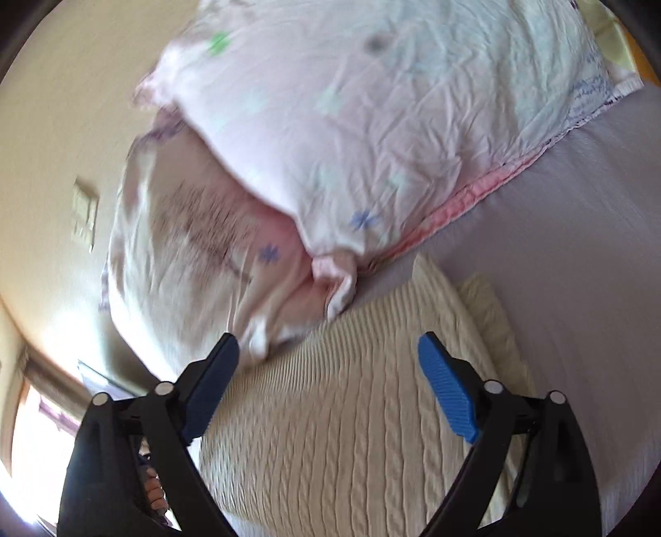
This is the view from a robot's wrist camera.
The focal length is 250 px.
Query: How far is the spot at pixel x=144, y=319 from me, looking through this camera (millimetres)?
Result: about 302 mm
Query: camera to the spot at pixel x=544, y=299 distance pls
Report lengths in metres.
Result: about 0.120 m
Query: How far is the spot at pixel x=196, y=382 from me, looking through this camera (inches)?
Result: about 3.0 in
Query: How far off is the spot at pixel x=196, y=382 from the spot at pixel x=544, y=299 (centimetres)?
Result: about 19.4 cm
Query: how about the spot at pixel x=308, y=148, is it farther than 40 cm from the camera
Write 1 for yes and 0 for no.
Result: 0
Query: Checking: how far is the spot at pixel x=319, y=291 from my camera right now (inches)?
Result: about 11.6 in
